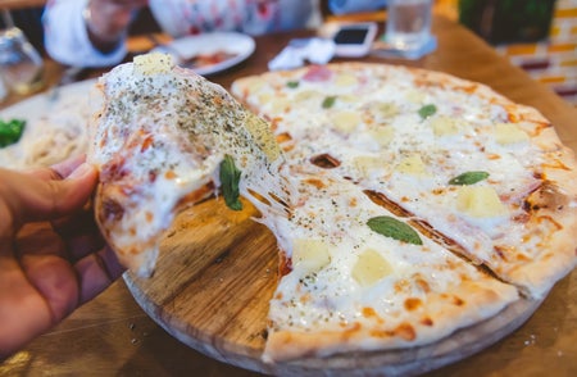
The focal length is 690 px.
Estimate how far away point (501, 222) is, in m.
0.679
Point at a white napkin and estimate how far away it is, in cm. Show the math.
Position in the image: (303, 54)
Opposite edges: (268, 63), (334, 45)
Apparent span = sqrt((334 - 268)^2 + (63 - 45)^2) = 68 px
Physical span ≈ 11.4 cm
Distance = focal length * physical span / apparent span = 690 * 11.4 / 68 = 115.7 cm
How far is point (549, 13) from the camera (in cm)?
146.4
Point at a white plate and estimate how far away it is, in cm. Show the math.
Position in the image: (210, 48)
Opposite edges: (153, 50), (254, 48)
Apparent span = sqrt((254 - 153)^2 + (50 - 48)^2) = 101 px
Physical span ≈ 18.5 cm
Distance = focal length * physical span / apparent span = 690 * 18.5 / 101 = 126.4 cm
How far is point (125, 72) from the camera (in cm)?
70.7
